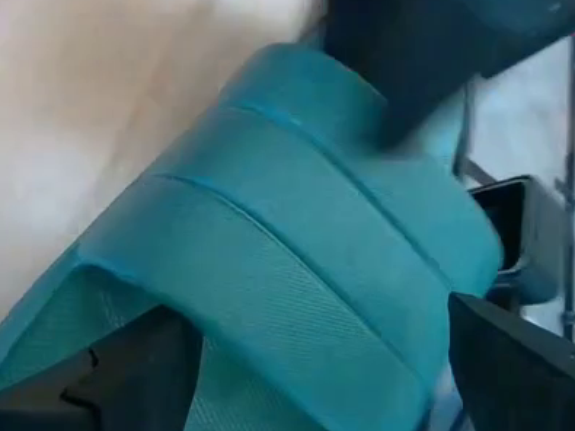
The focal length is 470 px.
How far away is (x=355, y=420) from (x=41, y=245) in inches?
4.04

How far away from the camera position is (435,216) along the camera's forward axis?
0.450ft

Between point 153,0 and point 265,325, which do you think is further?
point 153,0

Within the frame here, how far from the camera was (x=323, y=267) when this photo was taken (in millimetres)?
115

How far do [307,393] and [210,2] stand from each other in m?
0.161

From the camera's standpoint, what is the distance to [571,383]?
65mm

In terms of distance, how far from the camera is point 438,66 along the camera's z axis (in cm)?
13.7

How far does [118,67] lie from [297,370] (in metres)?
0.123

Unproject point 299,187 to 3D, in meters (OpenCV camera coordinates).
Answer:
(0.003, -0.007, 0.119)

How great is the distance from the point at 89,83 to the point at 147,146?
2.8 centimetres

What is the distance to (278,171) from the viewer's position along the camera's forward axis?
118 mm

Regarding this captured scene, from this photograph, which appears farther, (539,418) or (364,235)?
(364,235)

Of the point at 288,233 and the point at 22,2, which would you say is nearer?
the point at 288,233

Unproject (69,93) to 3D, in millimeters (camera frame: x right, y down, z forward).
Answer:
(-72, -40, 156)

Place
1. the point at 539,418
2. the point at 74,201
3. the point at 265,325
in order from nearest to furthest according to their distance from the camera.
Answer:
the point at 539,418
the point at 265,325
the point at 74,201

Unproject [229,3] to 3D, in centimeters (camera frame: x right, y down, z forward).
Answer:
(-2.4, -8.9, 20.1)

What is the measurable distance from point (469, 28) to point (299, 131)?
59 mm

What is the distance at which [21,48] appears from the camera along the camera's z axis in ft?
0.500

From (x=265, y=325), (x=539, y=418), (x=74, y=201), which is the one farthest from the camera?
(x=74, y=201)

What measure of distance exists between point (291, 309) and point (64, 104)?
0.342ft

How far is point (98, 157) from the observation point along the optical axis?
6.13 inches

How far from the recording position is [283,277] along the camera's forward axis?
0.359 ft

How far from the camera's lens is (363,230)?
0.124 meters
